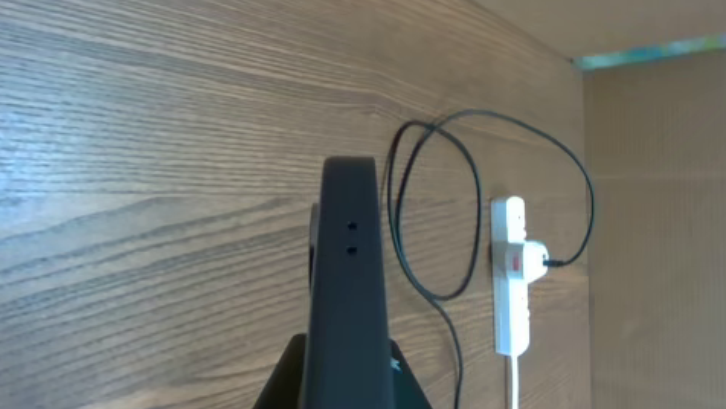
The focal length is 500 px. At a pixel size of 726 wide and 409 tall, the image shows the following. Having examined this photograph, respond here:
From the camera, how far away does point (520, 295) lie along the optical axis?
0.675 m

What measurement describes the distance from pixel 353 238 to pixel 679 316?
975 millimetres

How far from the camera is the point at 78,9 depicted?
0.277 meters

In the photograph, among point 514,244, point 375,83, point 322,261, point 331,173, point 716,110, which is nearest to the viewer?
point 322,261

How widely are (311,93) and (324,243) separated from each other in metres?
0.341

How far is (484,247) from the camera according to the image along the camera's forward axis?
0.650 m

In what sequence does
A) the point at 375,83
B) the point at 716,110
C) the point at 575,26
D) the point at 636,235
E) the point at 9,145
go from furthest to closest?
the point at 636,235 > the point at 716,110 > the point at 575,26 > the point at 375,83 > the point at 9,145

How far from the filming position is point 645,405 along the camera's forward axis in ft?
3.025

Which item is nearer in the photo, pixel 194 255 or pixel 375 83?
pixel 194 255

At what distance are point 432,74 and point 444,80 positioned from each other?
2.7cm

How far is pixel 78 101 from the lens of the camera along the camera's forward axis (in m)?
0.278

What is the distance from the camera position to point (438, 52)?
57.2 cm

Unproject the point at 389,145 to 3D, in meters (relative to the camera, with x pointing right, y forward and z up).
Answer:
(0.027, 0.499, 0.059)

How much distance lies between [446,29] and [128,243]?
1.442 ft

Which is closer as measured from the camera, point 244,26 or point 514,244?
point 244,26

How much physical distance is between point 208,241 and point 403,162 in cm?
23.9

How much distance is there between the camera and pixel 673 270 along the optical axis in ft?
2.889

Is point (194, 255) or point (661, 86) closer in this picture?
point (194, 255)

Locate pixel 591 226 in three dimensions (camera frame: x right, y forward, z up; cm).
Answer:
(43.7, 95.8, -4.2)

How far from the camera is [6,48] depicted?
9.88 inches

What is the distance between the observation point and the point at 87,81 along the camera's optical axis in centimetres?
28.2

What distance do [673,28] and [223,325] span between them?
78.0 centimetres

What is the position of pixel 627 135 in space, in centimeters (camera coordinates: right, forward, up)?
(48.9, 91.9, 12.9)
